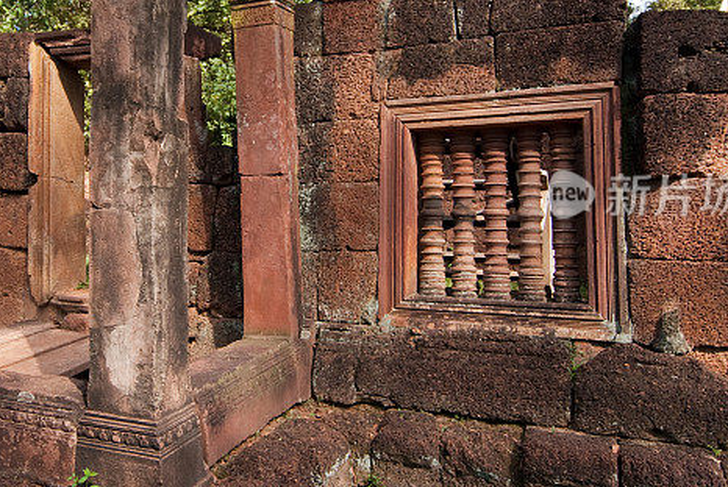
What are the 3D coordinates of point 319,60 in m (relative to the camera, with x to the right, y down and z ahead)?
(-0.34, -1.40, 5.00)

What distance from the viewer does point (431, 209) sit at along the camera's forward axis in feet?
16.4

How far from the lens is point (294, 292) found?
4848mm

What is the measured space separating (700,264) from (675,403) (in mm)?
846

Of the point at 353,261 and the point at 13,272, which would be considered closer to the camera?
the point at 353,261

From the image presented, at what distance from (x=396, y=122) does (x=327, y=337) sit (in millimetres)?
1663

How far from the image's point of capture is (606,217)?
14.9 feet

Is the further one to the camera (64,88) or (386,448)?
(64,88)

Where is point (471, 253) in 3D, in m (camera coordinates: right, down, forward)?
(0.75, 0.06, 4.99)

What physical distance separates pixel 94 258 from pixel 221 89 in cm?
843

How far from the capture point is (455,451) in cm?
437

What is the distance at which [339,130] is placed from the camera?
16.2ft

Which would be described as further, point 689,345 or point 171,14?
point 689,345

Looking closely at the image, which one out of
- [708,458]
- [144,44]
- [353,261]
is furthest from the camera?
[353,261]

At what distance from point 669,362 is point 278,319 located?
247 centimetres

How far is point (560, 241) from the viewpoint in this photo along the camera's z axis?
479cm

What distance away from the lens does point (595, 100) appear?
14.8 feet

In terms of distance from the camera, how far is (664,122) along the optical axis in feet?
14.1

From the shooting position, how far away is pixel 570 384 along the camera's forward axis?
4489 mm

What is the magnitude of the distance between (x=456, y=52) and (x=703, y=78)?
149cm

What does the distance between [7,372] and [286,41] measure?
2.97 metres

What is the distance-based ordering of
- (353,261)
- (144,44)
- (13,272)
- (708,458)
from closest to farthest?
(144,44), (708,458), (353,261), (13,272)

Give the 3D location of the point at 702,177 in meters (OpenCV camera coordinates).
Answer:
(2.00, -0.41, 4.31)
